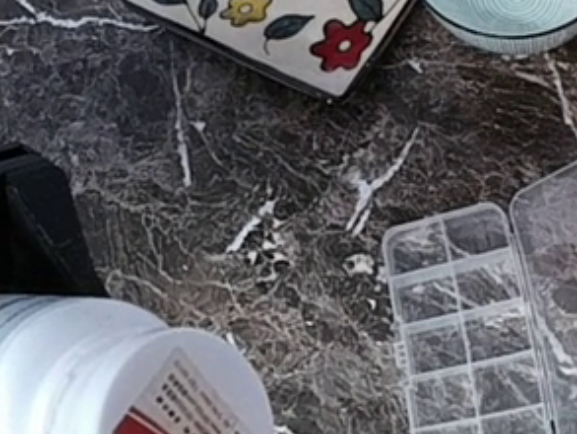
The photo places point (416, 310) at a depth of 33.8 centimetres.
Of point (473, 373) and point (264, 421), the one farther from the camera is point (473, 373).
Point (213, 235) lies at roughly 39.6 centimetres from the camera.
